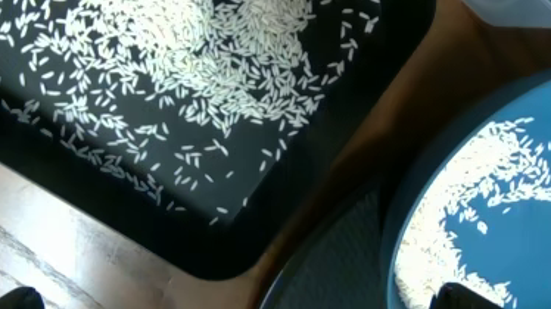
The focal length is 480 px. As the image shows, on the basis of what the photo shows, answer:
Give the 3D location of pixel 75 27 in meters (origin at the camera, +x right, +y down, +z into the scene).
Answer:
(-0.105, -0.067, 0.241)

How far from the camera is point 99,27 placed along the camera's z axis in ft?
0.798

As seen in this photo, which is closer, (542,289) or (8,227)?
(8,227)

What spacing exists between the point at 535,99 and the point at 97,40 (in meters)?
0.239

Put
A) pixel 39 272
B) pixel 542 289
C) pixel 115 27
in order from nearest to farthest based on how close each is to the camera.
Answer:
1. pixel 115 27
2. pixel 39 272
3. pixel 542 289

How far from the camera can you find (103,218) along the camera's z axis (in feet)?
0.776

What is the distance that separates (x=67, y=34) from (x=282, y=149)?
0.133m

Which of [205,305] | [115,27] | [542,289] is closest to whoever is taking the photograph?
[115,27]

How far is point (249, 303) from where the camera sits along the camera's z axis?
0.295m

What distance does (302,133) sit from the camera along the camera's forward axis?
0.910 feet

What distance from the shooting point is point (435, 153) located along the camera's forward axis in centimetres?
24.7

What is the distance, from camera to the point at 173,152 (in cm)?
26.6

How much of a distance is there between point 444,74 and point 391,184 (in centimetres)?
7.2

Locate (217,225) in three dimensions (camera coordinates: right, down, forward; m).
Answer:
(-0.035, 0.042, 0.280)

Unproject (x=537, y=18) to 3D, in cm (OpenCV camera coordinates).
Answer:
(12.5, -6.5, 23.6)

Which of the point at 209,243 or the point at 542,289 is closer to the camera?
the point at 209,243

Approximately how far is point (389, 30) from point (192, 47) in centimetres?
11.0

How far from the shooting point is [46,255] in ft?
0.865

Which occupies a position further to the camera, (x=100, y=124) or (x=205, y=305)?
(x=205, y=305)

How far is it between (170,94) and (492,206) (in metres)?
0.201

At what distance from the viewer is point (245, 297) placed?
0.294m

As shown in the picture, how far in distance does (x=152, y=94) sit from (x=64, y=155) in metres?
0.058

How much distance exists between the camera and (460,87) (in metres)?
0.292
